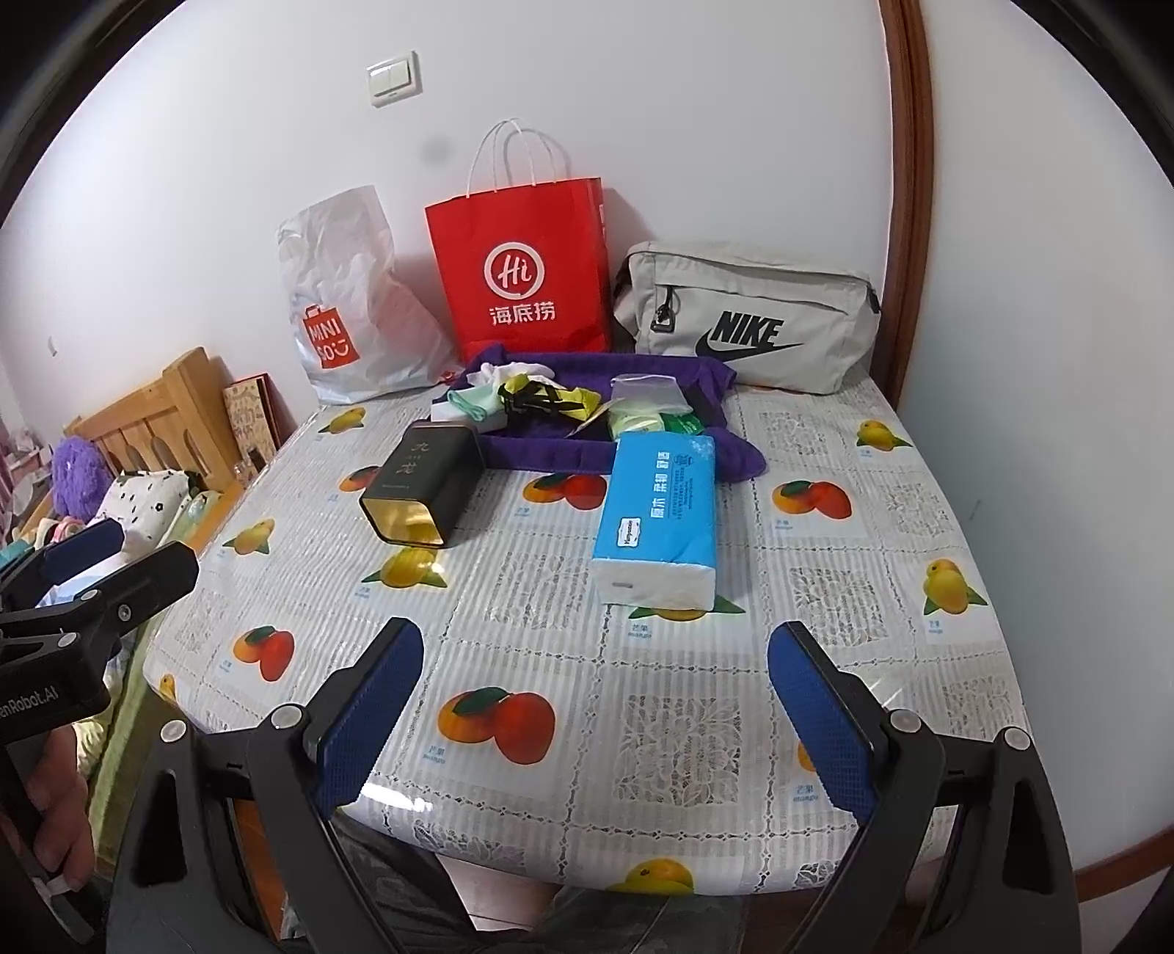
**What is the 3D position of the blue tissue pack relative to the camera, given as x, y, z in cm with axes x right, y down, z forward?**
3.9, 4.1, 30.8

